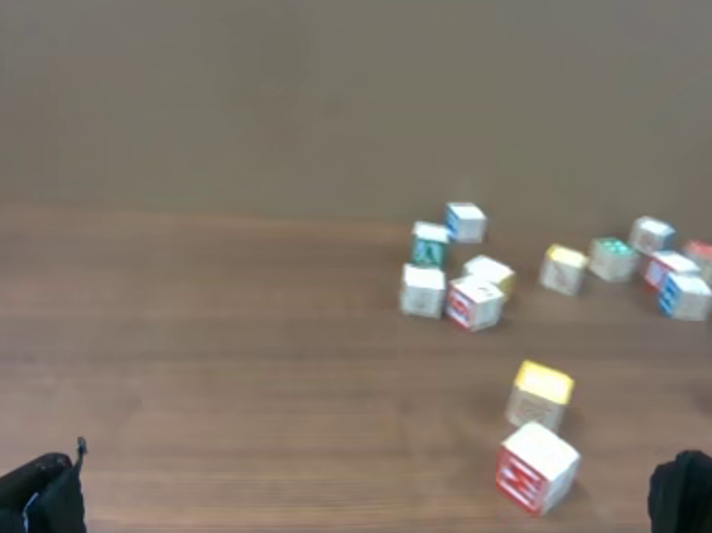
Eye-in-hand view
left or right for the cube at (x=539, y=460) Should be right.
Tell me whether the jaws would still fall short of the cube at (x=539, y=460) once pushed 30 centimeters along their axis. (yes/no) no
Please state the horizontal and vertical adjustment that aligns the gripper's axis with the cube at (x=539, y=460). Go 8.6 centimeters right and 15.7 centimeters down.
